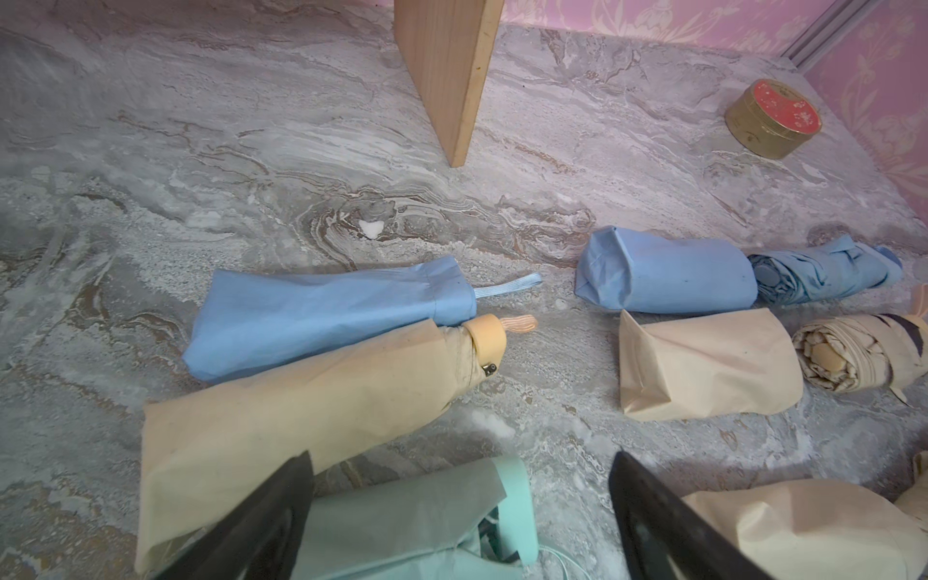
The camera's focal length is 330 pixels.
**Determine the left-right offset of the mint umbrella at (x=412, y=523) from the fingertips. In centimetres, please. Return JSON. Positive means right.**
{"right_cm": -2.4}

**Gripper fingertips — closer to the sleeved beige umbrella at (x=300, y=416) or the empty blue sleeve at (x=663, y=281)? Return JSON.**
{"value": "sleeved beige umbrella"}

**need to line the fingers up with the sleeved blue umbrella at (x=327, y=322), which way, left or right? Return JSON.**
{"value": "left"}

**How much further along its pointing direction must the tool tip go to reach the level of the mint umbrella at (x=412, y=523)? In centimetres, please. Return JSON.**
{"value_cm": 3.1}

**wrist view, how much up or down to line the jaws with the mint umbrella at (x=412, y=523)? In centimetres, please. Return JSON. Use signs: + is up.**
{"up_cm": -8.2}

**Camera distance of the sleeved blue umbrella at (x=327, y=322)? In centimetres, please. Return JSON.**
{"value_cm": 19.1}

